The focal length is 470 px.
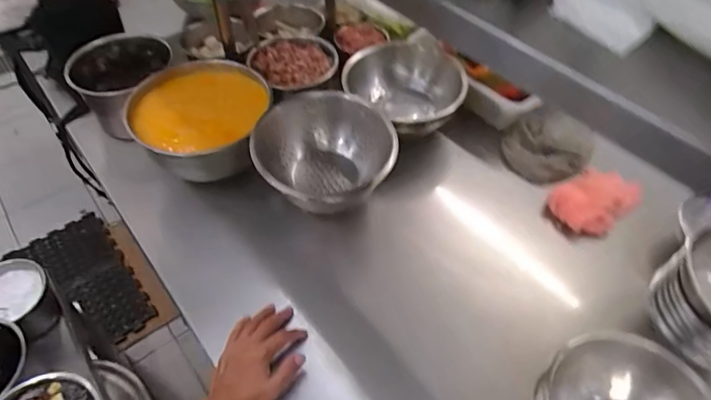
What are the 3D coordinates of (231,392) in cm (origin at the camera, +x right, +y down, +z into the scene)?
(-15.6, 24.1, 59.2)

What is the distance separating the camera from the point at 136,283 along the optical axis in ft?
5.34

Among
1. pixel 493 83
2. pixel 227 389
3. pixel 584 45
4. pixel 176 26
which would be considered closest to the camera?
pixel 584 45

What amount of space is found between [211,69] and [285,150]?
0.683ft

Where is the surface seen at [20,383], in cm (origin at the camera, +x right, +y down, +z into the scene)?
(-47.1, 25.8, 66.2)

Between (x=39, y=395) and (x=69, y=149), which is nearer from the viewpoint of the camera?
(x=39, y=395)

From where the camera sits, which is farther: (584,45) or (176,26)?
(176,26)

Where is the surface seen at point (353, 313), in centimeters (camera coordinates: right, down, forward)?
(-0.4, 19.8, 81.9)

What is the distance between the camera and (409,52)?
920 mm

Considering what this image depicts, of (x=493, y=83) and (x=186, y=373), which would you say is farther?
(x=186, y=373)

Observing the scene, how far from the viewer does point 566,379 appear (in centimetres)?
55.7

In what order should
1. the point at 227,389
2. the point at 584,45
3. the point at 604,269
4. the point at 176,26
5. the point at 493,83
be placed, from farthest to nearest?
the point at 176,26 > the point at 493,83 > the point at 604,269 > the point at 227,389 > the point at 584,45

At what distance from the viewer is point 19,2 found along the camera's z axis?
1.17 metres

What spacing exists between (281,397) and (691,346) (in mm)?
544

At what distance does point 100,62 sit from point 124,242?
965mm

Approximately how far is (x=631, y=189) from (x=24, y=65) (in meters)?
1.36

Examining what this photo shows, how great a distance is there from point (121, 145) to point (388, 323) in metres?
0.62

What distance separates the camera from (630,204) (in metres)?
0.78

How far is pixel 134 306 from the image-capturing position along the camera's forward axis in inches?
62.59

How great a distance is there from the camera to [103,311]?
1556 mm

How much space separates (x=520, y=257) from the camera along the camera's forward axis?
29.87 inches

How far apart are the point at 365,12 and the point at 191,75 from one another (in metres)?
0.44

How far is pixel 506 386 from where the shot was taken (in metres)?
0.76
